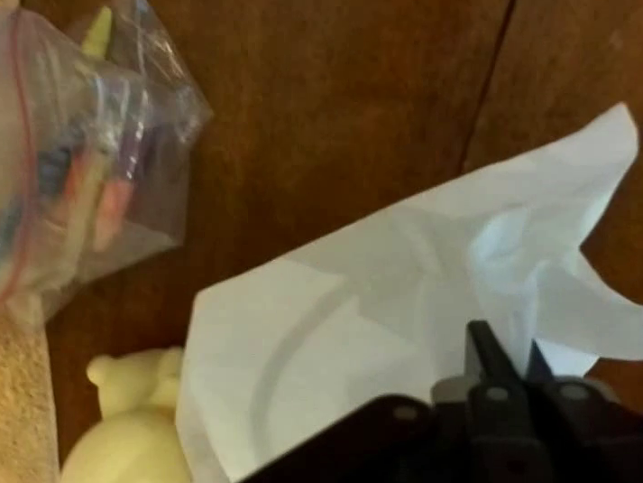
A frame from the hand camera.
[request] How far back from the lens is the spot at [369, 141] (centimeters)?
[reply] Approximately 27.1 cm
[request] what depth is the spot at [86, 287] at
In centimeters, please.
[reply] Approximately 31.6 cm
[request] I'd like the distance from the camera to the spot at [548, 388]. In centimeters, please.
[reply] Approximately 12.4 cm
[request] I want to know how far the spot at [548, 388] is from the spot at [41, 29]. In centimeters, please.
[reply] Approximately 17.6 cm
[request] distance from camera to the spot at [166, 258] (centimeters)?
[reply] Approximately 30.5 cm
